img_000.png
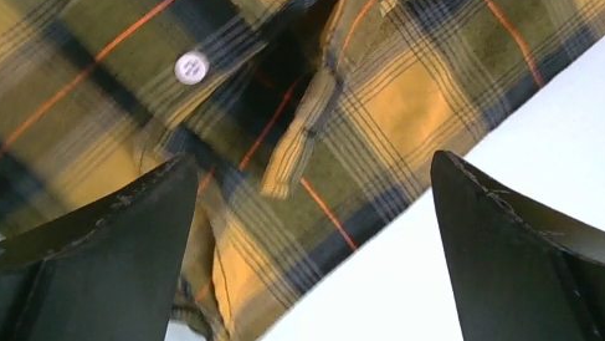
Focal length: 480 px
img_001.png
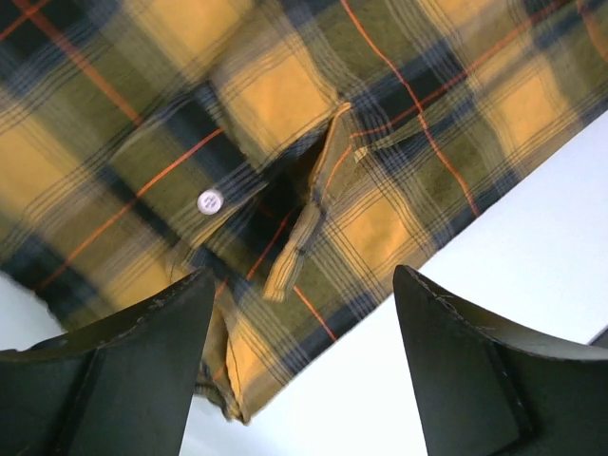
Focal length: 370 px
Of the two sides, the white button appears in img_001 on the left.
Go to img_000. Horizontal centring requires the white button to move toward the right.
